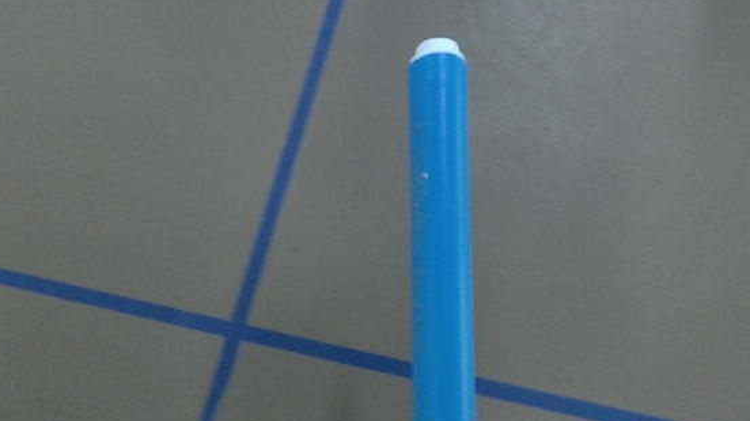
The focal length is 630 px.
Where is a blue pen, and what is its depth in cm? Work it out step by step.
Location: (443, 355)
Opposite edges: (413, 288), (472, 287)
Size in the image = √((472 − 413)² + (288 − 287)²) = 59 px
Physical size ≈ 1.5 cm
Distance = focal length × physical size ÷ size in the image = 630 × 1.5 ÷ 59 = 16.0 cm
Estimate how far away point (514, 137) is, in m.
0.397
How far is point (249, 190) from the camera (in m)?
0.403
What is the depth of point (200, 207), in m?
0.403
